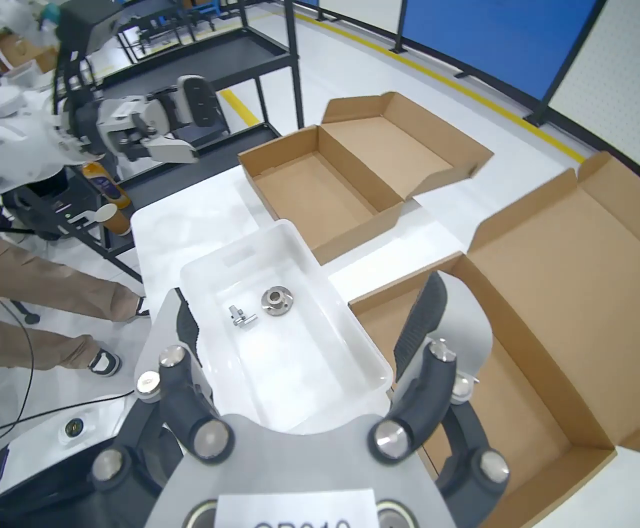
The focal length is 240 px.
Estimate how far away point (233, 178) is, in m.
0.598
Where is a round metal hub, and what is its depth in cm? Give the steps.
Location: (276, 299)
Edge pixels: (266, 311), (288, 290)
Span in pixels = √((288 - 266)² + (311 - 290)²) = 30 px
Physical span ≈ 5.4 cm
Depth = focal length · physical span / span in pixels = 240 · 5.4 / 30 = 43.2 cm
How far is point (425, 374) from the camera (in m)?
0.070
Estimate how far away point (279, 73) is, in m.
2.117
